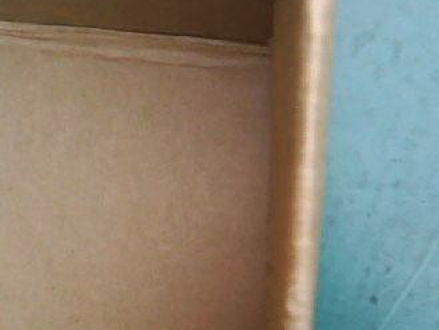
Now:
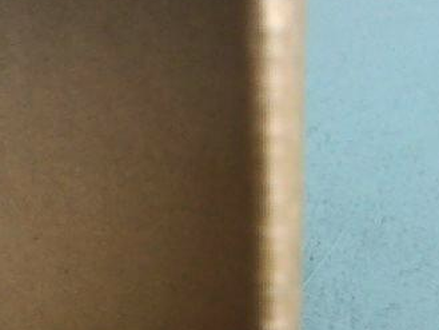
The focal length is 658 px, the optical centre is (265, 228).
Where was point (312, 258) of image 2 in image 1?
[386, 261]
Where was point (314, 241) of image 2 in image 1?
[388, 224]
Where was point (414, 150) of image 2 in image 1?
out of view
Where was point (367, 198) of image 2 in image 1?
out of view
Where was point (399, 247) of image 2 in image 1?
out of view
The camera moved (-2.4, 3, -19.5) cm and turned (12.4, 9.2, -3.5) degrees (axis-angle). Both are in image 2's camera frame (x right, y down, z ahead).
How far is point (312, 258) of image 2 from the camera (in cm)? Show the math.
Same point in image 1: (386, 261)
Lens distortion: small
Without the rotation = (386, 261) rotated by (-12.4, -9.2, 3.5) degrees = (274, 410)
Parallax in y = 410 - 258 = 152 px
Pixels from centre = 410 - 228 = 182 px
Depth = (focal length * move down - pixels from centre * move ahead) / parallax = (658 * 3 - 182 * (-19.5)) / 152 = (1974 - (-3549)) / 152 = 5523 / 152 = 36.3 cm
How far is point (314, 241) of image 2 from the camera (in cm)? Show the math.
Same point in image 1: (388, 224)
Lens distortion: small
Without the rotation = (388, 224) rotated by (-12.4, -9.2, 3.5) degrees = (278, 372)
Parallax in y = 372 - 241 = 131 px
Pixels from centre = 372 - 228 = 144 px
Depth = (focal length * move down - pixels from centre * move ahead) / parallax = (658 * 3 - 144 * (-19.5)) / 131 = (1974 - (-2808)) / 131 = 4782 / 131 = 36.5 cm
